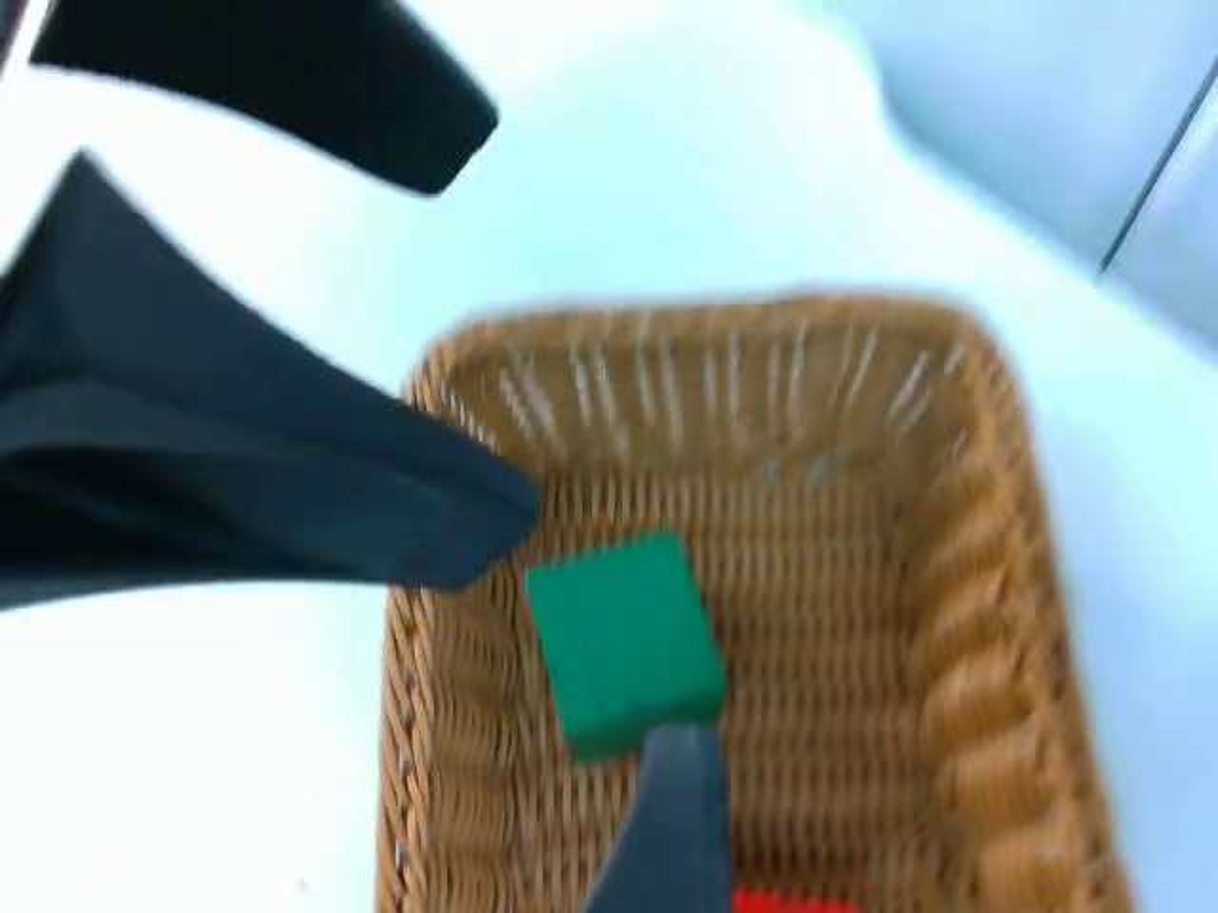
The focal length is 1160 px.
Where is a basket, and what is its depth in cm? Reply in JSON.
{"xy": [830, 446], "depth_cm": 40.6}
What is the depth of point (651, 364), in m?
0.380
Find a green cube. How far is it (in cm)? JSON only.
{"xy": [628, 641], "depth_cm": 33.4}
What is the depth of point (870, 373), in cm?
38.4
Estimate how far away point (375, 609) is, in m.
0.408
